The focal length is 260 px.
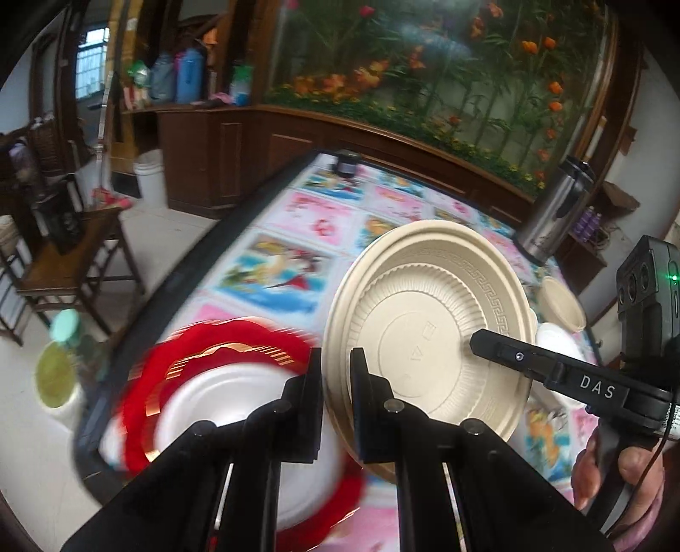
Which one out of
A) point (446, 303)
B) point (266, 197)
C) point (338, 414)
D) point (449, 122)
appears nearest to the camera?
point (338, 414)

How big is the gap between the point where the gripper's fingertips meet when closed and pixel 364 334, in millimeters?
24

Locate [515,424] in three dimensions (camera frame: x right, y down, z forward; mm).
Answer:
(113, 86, 120)

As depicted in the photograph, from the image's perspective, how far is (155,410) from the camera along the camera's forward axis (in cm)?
16.1

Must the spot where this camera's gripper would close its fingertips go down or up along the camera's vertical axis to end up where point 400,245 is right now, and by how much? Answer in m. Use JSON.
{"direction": "up", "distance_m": 0.057}

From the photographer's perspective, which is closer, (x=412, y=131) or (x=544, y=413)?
(x=544, y=413)

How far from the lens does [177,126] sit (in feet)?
3.519

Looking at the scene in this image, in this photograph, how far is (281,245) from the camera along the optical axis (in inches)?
14.59

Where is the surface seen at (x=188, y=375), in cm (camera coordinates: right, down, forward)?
(-13.1, 7.7, 19.3)

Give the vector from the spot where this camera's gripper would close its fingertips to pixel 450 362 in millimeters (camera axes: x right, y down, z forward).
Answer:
(78, 17, 31)

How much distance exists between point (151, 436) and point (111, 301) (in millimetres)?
1256

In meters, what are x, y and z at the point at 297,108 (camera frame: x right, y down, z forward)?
(-0.207, -0.942, 1.128)

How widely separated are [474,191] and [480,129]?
35.7 centimetres

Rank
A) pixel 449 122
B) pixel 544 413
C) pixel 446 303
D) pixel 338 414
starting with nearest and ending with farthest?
pixel 338 414, pixel 446 303, pixel 544 413, pixel 449 122

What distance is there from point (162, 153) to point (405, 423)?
1824 mm

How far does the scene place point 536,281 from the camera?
1.609ft

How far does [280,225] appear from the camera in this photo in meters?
0.402

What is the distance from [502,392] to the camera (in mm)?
141

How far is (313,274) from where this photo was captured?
0.344m

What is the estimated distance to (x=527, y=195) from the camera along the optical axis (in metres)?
1.148

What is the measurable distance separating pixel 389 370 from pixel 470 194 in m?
1.404

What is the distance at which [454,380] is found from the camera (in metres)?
0.160

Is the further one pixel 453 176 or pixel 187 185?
pixel 187 185

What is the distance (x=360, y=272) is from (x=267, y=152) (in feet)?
4.819

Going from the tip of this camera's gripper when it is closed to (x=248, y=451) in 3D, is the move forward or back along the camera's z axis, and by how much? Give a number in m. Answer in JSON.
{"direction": "back", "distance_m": 0.074}

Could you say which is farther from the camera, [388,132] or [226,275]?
[388,132]

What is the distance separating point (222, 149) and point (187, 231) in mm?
537
